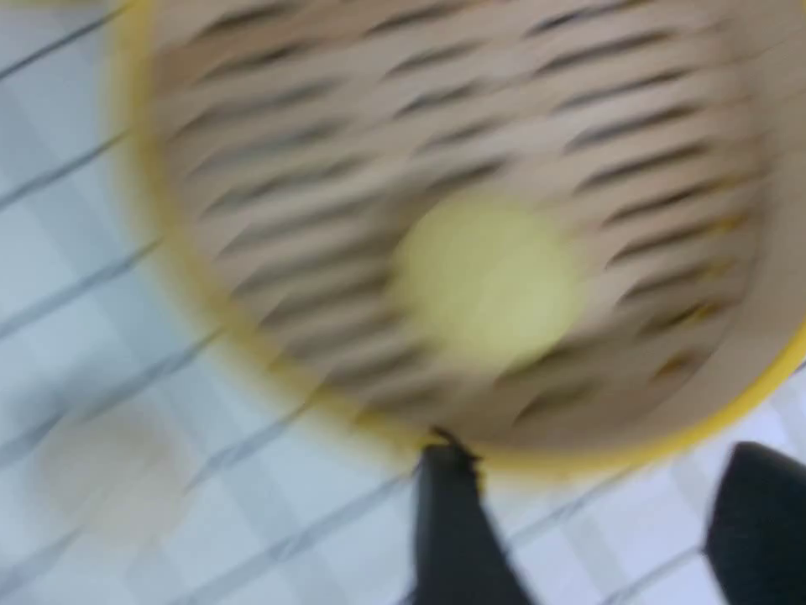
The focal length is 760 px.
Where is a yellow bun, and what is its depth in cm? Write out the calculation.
Position in the image: (487, 280)
Endpoints: (425, 216), (553, 345)
Size in the image = √((553 - 425)² + (345 - 216)²) = 182 px
True size ≈ 5.3 cm
Distance = focal length · true size / size in the image = 760 · 5.3 / 182 = 22.1 cm
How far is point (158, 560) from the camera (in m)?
0.264
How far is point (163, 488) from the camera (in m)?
0.264
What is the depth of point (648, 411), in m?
0.231
